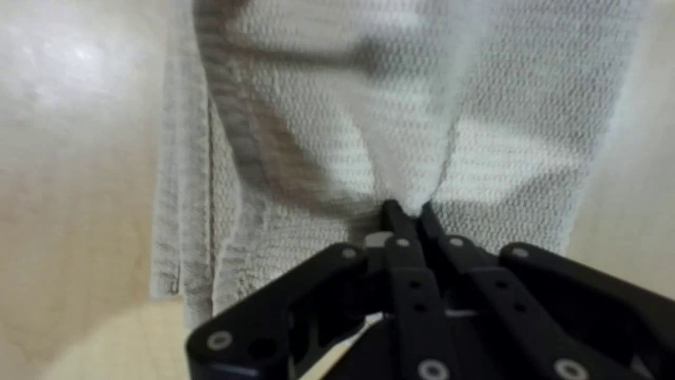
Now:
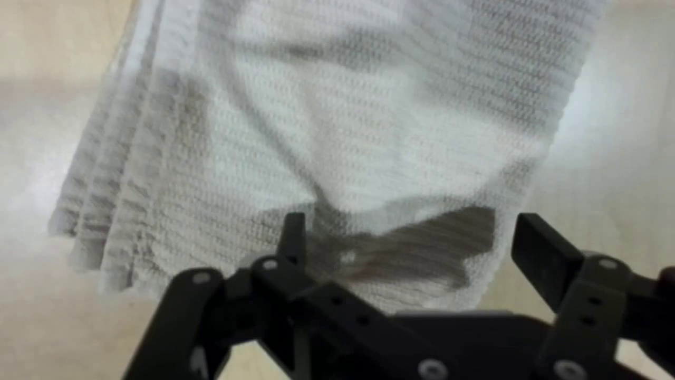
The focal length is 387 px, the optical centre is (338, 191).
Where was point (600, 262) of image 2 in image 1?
on the gripper
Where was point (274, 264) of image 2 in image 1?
on the gripper
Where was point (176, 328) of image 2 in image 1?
on the gripper
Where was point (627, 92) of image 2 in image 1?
out of view
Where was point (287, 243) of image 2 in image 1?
on the gripper
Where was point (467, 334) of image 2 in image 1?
on the gripper
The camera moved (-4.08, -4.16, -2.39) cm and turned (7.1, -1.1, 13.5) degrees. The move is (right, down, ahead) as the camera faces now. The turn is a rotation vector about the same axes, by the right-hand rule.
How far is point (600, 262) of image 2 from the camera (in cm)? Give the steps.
Same point in image 1: it moves with the camera, so can't triangulate
Depth ≈ 11.7 cm
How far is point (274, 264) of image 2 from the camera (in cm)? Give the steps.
Same point in image 1: it moves with the camera, so can't triangulate
Depth ≈ 11.7 cm
